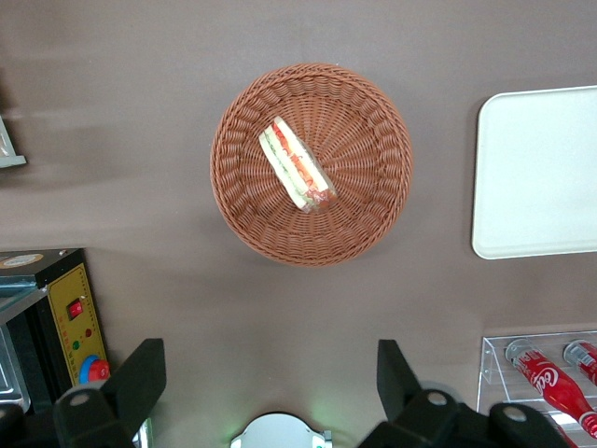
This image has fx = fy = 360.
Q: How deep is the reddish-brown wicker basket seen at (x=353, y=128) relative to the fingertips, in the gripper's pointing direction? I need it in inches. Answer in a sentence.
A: Measured along the approach axis, the fingertips are short of the reddish-brown wicker basket seen at (x=353, y=128) by 16.2 inches.
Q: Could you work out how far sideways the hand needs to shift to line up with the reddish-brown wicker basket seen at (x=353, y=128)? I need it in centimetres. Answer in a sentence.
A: Measured left/right from the fingertips, the reddish-brown wicker basket seen at (x=353, y=128) sits 9.3 centimetres right.
